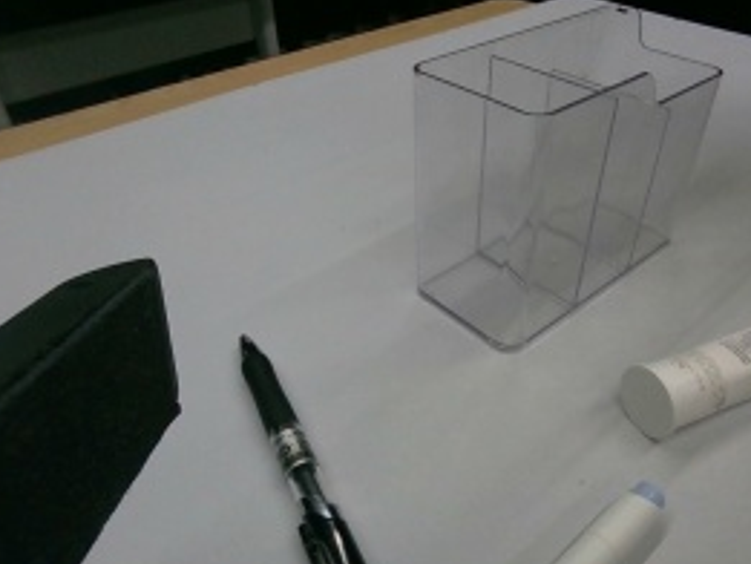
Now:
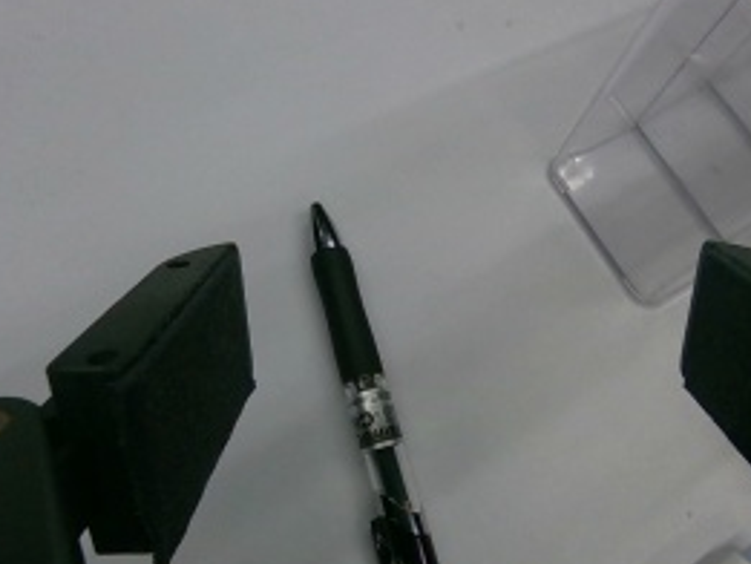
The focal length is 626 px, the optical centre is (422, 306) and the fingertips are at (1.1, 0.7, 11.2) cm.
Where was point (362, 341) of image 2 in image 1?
[280, 403]
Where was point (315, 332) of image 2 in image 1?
[247, 415]
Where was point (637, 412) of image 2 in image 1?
[519, 420]
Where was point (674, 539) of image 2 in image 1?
[573, 502]
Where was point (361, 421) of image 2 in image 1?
[281, 453]
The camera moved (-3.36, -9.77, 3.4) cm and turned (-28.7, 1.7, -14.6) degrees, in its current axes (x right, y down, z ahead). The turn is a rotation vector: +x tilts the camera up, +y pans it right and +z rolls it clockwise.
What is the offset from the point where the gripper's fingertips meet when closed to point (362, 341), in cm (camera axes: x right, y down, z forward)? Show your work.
In image 1: (280, 403)
Lens distortion: small
With the camera's turn undone = (280, 403) rotated by (28.7, -1.7, 14.6) degrees = (271, 36)
Parallax in y = 36 - 341 = -305 px
Pixels from centre = 36 - 306 = -270 px
Depth = (focal length × move down - pixels from centre × move ahead) / parallax = (626 × (-9.77) - (-270) × 3.4) / (-305) = (-6116.02 - (-918)) / (-305) = -5198.02 / (-305) = 17.0 cm
Right of the camera = (x - centre x) × depth / focal length = (362 - 422) × 17.0 / 626 = -1.6 cm
Down from the camera = (y - centre y) × depth / focal length = (341 - 306) × 17.0 / 626 = 1.0 cm
Offset = (right, down, depth) - fingertips = (-1.6, 1.0, 17.0) - (1.1, 0.7, 11.2) = (-2.7, 0.3, 5.8) cm
Between the fingers? no
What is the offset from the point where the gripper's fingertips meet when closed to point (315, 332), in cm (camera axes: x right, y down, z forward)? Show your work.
In image 1: (247, 415)
Lens distortion: small
With the camera's turn undone = (247, 415) rotated by (28.7, -1.7, 14.6) degrees = (234, 40)
Parallax in y = 40 - 332 = -292 px
Pixels from centre = 40 - 306 = -266 px
Depth = (focal length × move down - pixels from centre × move ahead) / parallax = (626 × (-9.77) - (-266) × 3.4) / (-292) = (-6116.02 - (-904.4)) / (-292) = -5211.62 / (-292) = 17.8 cm
Right of the camera = (x - centre x) × depth / focal length = (315 - 422) × 17.8 / 626 = -3.0 cm
Down from the camera = (y - centre y) × depth / focal length = (332 - 306) × 17.8 / 626 = 0.7 cm
Offset = (right, down, depth) - fingertips = (-3.0, 0.7, 17.8) - (1.1, 0.7, 11.2) = (-4.1, 0.0, 6.6) cm
Between the fingers? no
